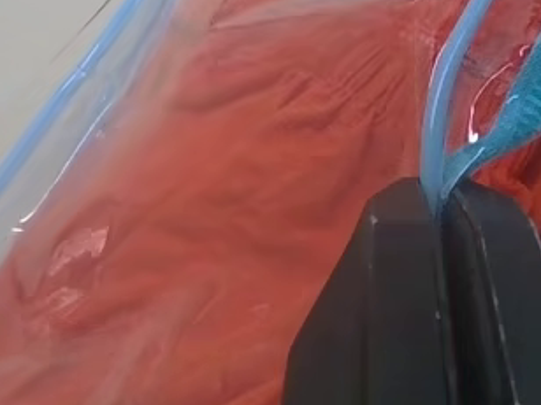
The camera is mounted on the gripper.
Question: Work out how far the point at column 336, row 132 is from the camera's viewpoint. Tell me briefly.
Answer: Close to 171mm.

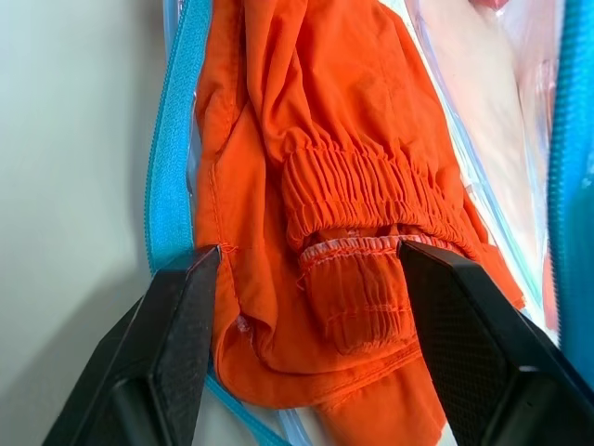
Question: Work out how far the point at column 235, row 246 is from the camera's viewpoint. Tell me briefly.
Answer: Close to 105mm.

